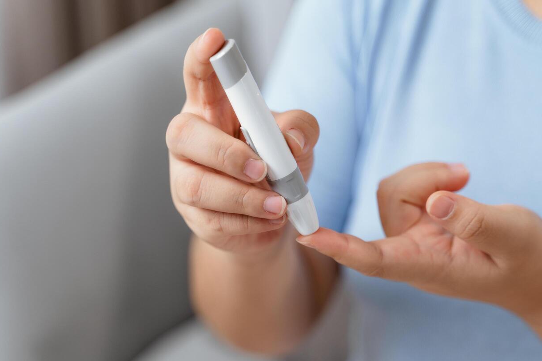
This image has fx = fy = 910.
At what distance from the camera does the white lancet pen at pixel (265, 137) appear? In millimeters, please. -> about 438 mm
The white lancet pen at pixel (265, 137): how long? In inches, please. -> about 4 in
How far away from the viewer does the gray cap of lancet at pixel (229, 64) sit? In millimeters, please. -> about 417 mm
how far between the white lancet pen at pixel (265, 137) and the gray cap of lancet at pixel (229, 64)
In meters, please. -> about 0.04 m
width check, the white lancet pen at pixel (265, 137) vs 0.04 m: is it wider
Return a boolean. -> false
